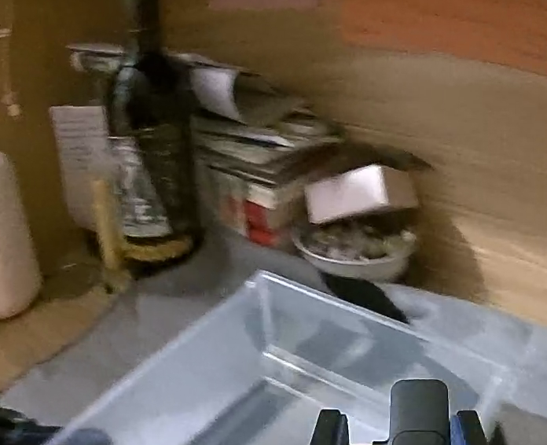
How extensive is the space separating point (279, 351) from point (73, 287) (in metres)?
0.265

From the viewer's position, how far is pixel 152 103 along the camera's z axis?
1.184 feet

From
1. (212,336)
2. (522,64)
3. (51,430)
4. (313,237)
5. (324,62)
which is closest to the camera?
(51,430)

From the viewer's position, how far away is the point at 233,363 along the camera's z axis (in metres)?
0.296

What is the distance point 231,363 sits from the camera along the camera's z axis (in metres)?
0.294

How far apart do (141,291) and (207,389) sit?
0.145 m

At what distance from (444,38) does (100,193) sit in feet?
1.121

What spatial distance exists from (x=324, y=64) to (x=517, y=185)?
0.213 m

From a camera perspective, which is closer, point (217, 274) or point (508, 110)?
point (508, 110)

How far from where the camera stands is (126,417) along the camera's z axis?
228 millimetres

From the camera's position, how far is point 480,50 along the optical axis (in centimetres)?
35.0

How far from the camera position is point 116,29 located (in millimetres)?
514

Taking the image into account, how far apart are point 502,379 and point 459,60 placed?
0.878ft

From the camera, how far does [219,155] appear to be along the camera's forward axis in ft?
1.324

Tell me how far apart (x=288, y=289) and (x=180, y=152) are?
0.517 ft

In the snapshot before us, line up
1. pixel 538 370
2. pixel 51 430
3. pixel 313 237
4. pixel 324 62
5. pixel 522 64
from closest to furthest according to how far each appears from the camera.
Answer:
pixel 51 430 < pixel 538 370 < pixel 522 64 < pixel 313 237 < pixel 324 62

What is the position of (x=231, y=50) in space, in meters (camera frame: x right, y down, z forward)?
(-0.054, -0.191, 0.519)

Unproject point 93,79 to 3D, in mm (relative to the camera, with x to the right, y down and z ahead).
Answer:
(-203, -161, 498)

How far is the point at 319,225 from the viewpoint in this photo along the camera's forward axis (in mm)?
417

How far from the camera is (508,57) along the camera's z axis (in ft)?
1.102

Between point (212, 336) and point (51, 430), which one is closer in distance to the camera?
point (51, 430)

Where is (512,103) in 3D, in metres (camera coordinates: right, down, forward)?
(0.183, -0.102, 0.347)

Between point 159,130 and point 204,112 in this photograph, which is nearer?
point 159,130
